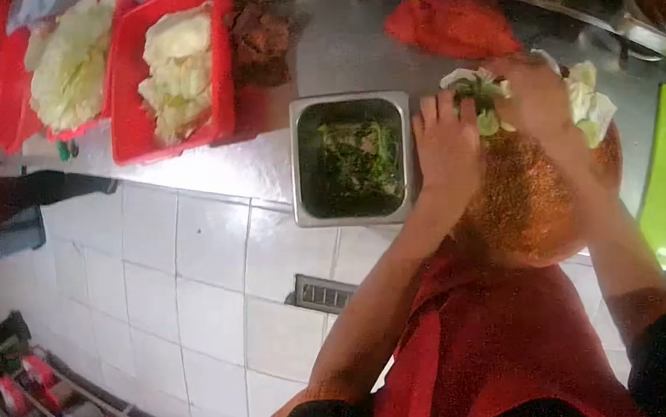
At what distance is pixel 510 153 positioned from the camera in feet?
1.61

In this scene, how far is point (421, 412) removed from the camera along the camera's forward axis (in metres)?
0.23

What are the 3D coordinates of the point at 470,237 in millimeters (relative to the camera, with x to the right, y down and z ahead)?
(201, 41, 502)

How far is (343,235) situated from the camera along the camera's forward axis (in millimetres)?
1495

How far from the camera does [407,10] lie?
491mm

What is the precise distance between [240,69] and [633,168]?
27.16 inches

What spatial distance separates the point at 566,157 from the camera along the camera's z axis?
309 mm

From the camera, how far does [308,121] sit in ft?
1.81

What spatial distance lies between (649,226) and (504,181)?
30.8cm

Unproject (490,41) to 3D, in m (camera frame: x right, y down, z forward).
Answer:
(0.228, -0.262, 0.471)

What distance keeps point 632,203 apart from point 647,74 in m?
0.24

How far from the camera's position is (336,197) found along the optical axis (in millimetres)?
554

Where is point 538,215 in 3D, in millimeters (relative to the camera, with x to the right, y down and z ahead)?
(308, 6, 483)

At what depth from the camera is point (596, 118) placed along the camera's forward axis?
42.5 centimetres

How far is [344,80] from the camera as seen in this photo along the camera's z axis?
562 mm
